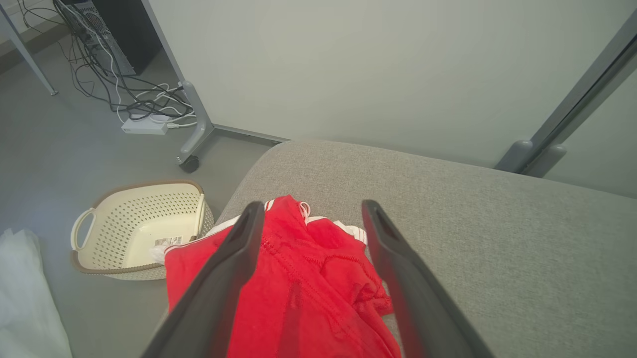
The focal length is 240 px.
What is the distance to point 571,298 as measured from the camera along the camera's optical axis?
0.774 ft

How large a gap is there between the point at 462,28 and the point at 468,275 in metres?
0.438

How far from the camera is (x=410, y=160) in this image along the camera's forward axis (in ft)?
1.258

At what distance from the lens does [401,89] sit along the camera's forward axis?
56.7cm

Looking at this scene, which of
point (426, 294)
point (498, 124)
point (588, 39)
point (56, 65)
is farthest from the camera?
point (56, 65)

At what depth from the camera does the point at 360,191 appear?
33.8 centimetres

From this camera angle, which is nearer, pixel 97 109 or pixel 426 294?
pixel 426 294

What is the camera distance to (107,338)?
1.856 feet

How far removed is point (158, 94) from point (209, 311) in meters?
1.432

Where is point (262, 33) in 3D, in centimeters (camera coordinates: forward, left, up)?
(57.1, 13.5, 36.9)

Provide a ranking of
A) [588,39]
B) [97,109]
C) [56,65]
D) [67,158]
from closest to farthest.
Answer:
[588,39] < [67,158] < [97,109] < [56,65]

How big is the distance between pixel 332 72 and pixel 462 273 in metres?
0.516

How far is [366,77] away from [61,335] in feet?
3.167

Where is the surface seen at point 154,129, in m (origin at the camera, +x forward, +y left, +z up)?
(1.006, 0.690, 0.252)

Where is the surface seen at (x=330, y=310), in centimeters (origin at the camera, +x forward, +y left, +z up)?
(19.0, -0.9, -9.5)

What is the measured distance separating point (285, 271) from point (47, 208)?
1138 mm

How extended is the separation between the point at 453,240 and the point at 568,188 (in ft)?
0.702

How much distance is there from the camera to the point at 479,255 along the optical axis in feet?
0.888

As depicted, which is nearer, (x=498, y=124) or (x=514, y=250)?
(x=514, y=250)

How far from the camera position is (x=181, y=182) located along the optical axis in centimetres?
64.9

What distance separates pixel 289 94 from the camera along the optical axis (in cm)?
68.6

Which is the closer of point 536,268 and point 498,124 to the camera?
point 536,268

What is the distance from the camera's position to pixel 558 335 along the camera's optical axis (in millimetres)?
217
